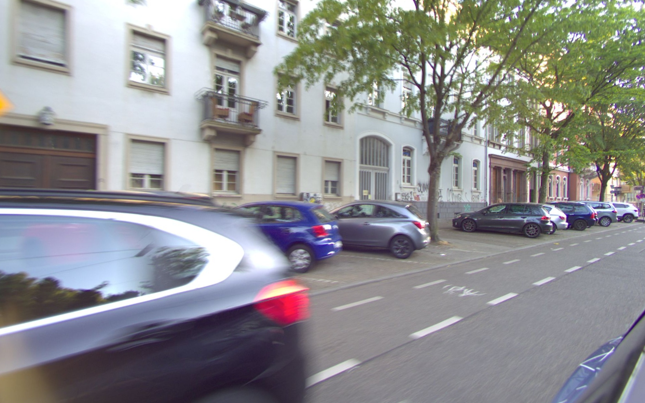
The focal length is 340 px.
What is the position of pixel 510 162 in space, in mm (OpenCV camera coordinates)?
(14851, -2975, 26977)

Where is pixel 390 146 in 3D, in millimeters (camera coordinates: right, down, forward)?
(3571, -2751, 17715)

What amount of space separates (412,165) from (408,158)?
0.48 m

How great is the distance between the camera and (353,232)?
9455mm

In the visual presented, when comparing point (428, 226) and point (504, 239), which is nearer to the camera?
point (428, 226)

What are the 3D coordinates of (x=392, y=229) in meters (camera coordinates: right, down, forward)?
(1.85, 0.71, 9.06)

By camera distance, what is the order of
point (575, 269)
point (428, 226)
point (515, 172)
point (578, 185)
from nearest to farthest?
point (575, 269), point (428, 226), point (515, 172), point (578, 185)

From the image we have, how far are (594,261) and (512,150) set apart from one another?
20.9 metres

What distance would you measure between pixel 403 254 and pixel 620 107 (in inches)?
1127

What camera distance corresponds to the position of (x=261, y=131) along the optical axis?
12.7m

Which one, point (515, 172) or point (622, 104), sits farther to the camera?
point (515, 172)

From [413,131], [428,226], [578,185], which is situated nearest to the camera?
[428,226]

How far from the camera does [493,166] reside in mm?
25060

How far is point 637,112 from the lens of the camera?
23.4 meters

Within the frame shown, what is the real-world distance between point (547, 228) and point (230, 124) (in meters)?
13.7

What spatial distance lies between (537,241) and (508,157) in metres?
15.5

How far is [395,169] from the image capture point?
17.7 m

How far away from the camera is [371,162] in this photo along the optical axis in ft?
62.0

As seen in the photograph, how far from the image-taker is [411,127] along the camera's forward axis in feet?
61.3

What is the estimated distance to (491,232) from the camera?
16.3 metres

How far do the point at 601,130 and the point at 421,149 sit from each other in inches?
575

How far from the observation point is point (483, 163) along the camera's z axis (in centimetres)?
2425

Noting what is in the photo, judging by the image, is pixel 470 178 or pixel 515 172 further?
pixel 515 172
